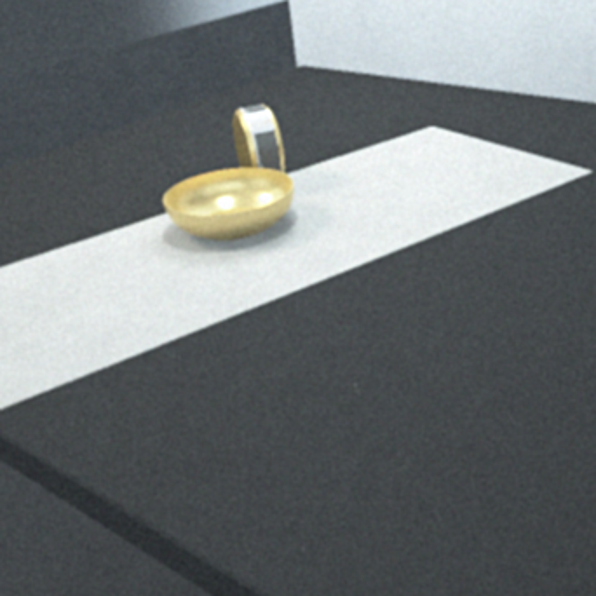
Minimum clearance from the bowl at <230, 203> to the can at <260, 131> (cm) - 1.0 cm
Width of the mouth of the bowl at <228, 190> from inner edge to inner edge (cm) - 12.7 cm
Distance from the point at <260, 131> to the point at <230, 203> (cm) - 8.1 cm
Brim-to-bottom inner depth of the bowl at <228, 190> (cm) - 3.5 cm
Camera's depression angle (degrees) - 26 degrees
